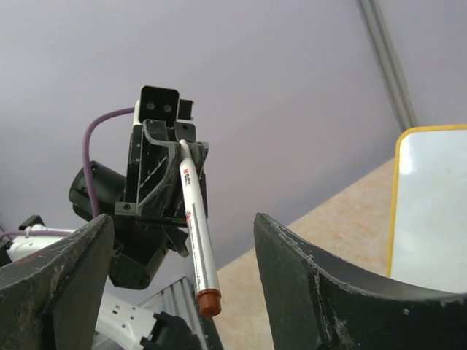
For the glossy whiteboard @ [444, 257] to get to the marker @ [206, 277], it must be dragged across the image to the left.
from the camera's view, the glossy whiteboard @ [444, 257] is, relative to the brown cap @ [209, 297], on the right.
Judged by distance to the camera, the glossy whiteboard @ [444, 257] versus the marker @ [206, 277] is farther.
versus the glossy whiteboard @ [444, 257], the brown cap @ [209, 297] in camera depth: closer
